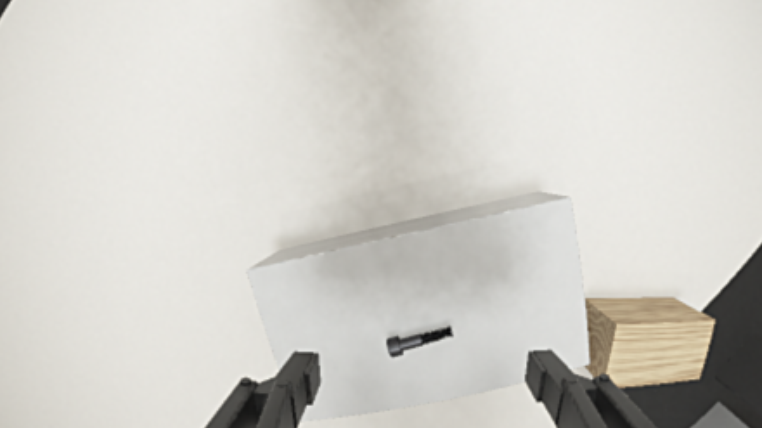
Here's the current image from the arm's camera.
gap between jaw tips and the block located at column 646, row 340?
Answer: around 10 in
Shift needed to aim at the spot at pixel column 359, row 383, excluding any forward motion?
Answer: left 2 in and down 3 in
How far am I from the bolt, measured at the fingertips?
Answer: around 5 in
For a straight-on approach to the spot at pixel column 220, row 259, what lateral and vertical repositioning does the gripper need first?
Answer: left 8 in and up 0 in
